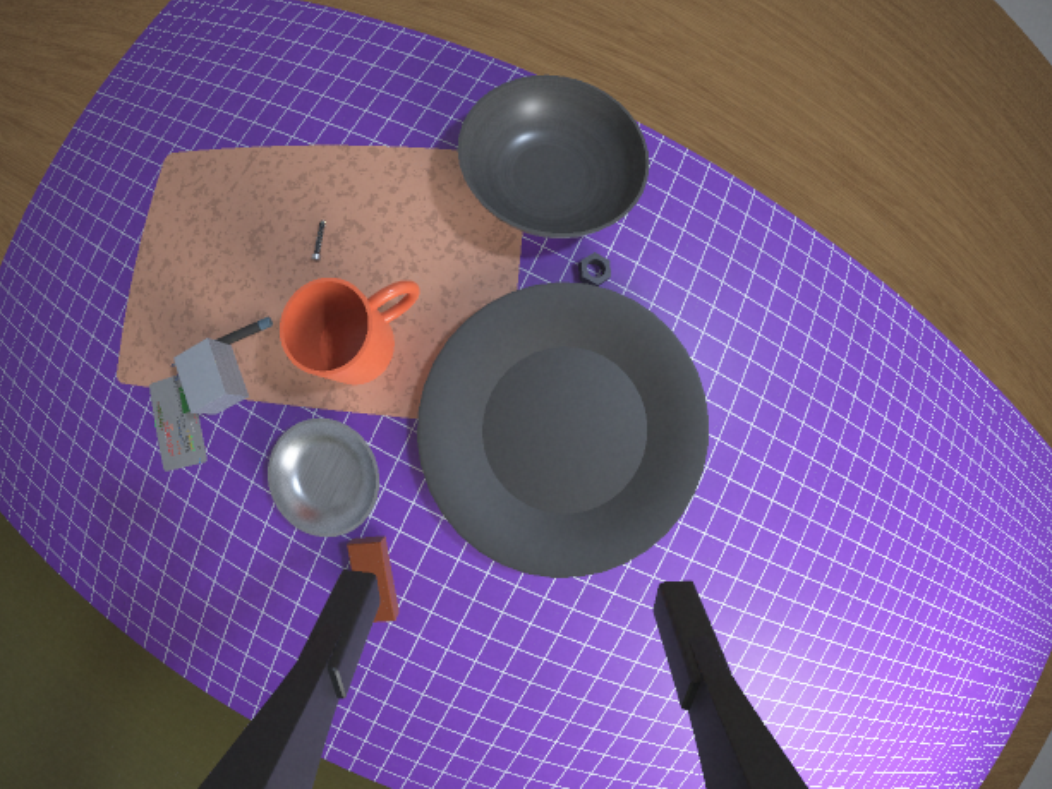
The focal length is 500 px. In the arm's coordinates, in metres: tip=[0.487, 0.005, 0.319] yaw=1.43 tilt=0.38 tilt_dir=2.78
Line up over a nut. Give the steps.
Nut: pixel (599, 263)
Where the gripper would land: (490, 469)
Gap right in the picture ≈ 0.090 m
Gap up in the picture ≈ 0.180 m
Picture right, in the arm's axes = (cos(yaw), sin(yaw)) = (cos(1.43), sin(1.43)) = (0.140, 0.990)
Picture up, in the arm's axes = (-sin(yaw), cos(yaw)) = (-0.990, 0.140)
Move = gap right × picture right + gap up × picture up = 0.090 × (0.140, 0.990) + 0.180 × (-0.990, 0.140) = (-0.166, 0.114) m
Goal = tip + move = (0.487, 0.005) + (-0.166, 0.114) = (0.321, 0.119) m
Distance to move = √((-0.166)² + 0.114²) = 0.201 m
Lined up before moving (within 0.02 m)? 0.201 ≥ 0.02, so no
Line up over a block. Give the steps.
Block: pixel (376, 561)
Where the gripper would land: (490, 469)
Gap right in the picture ≈ -0.092 m
Gap up in the picture ≈ -0.079 m
Picture right, in the arm's axes = (cos(yaw), sin(yaw)) = (cos(1.43), sin(1.43)) = (0.140, 0.990)
Picture up, in the arm's axes = (-sin(yaw), cos(yaw)) = (-0.990, 0.140)
Move = gap right × picture right + gap up × picture up = -0.092 × (0.140, 0.990) + (-0.079) × (-0.990, 0.140) = (0.065, -0.102) m
Goal = tip + move = (0.487, 0.005) + (0.065, -0.102) = (0.552, -0.097) m
Distance to move = √(0.065² + (-0.102)²) = 0.121 m
Lined up before moving (within 0.02 m)? 0.121 ≥ 0.02, so no
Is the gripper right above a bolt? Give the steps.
Bolt: pixel (318, 242)
Where the gripper would land: (490, 469)
Gap right in the picture ≈ -0.161 m
Gap up in the picture ≈ 0.191 m
Picture right, in the arm's axes = (cos(yaw), sin(yaw)) = (cos(1.43), sin(1.43)) = (0.140, 0.990)
Picture up, in the arm's axes = (-sin(yaw), cos(yaw)) = (-0.990, 0.140)
Move = gap right × picture right + gap up × picture up = -0.161 × (0.140, 0.990) + 0.191 × (-0.990, 0.140) = (-0.212, -0.133) m
Goal = tip + move = (0.487, 0.005) + (-0.212, -0.133) = (0.275, -0.128) m
Distance to move = √((-0.212)² + (-0.133)²) = 0.250 m
Lined up (within 0.02 m)? 0.250 ≥ 0.02, so no
